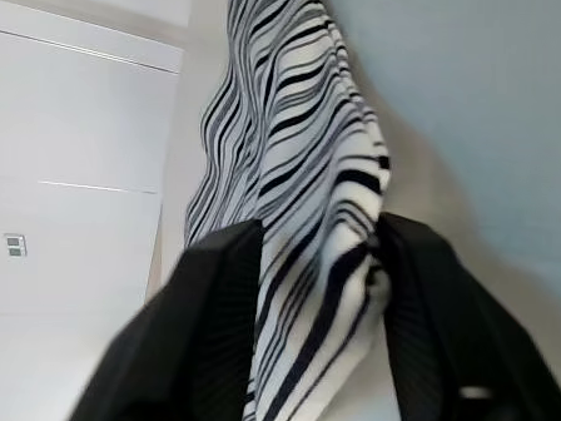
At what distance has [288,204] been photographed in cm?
13.0

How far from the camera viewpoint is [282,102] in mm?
152

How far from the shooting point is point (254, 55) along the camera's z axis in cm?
18.1

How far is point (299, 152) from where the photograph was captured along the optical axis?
133mm

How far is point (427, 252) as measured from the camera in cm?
7.0

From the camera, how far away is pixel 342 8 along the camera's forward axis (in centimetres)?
15.5

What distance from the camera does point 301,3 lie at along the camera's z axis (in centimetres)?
15.7

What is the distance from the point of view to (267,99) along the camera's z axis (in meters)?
0.164

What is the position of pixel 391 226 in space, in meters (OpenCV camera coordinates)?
(0.023, 0.003, 0.077)

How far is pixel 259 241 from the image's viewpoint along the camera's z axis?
0.084m
